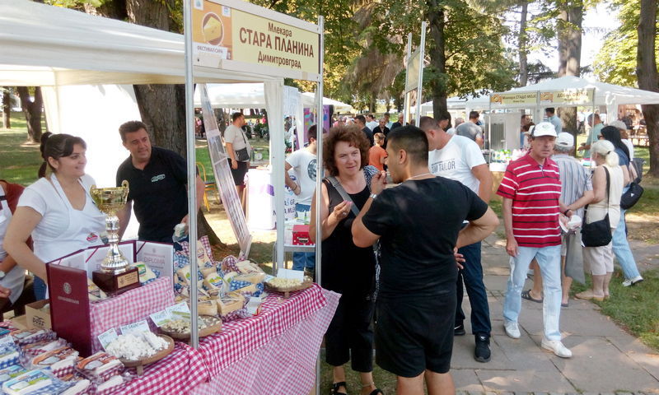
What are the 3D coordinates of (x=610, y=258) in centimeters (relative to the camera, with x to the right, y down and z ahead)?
(304, 66, 527)

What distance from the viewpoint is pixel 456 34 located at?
41.1ft

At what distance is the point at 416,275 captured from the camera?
94.9 inches

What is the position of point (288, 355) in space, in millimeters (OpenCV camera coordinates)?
(-237, 917, 2834)

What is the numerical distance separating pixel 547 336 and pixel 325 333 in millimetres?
2015

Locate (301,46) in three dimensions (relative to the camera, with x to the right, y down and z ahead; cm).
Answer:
(-16, -88, 282)

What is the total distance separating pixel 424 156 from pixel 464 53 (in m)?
11.1

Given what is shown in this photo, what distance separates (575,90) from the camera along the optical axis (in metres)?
11.2

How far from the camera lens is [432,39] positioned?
12.0 m

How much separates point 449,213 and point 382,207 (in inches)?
12.7

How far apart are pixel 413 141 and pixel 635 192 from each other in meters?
4.56

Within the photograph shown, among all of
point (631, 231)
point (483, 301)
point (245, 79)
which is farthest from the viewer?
point (631, 231)

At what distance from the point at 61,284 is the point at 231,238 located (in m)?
5.96

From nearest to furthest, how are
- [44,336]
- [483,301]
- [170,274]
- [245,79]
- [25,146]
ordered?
[44,336]
[170,274]
[245,79]
[483,301]
[25,146]

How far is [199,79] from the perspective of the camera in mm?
4133

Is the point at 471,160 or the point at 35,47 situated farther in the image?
the point at 471,160

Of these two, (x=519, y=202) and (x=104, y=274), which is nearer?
(x=104, y=274)

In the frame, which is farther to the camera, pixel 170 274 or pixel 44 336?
pixel 170 274

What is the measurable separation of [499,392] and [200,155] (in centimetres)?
1916

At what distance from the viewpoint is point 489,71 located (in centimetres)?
1348

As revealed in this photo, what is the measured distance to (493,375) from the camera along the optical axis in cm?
373

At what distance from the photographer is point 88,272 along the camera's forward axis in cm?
227

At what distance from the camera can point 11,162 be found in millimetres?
17656
